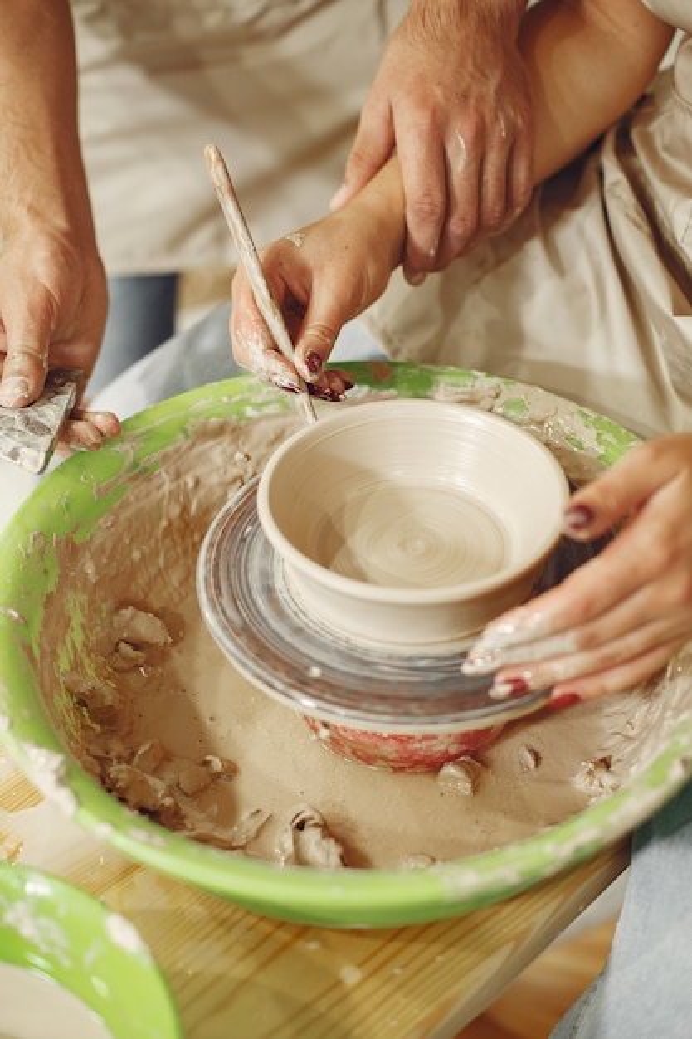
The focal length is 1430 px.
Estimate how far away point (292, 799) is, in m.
0.873
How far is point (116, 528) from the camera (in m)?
0.969
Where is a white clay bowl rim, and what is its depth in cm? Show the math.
Location: (394, 591)
Edge pixels: (258, 512), (563, 508)
Size in the image = sqrt((563 - 258)**2 + (512 - 508)**2) = 305 px
Actual size ~ 17.0 cm
Depth = focal length * actual size / size in the image = 1430 * 17.0 / 305 = 79.7 cm
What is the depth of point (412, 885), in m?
0.715
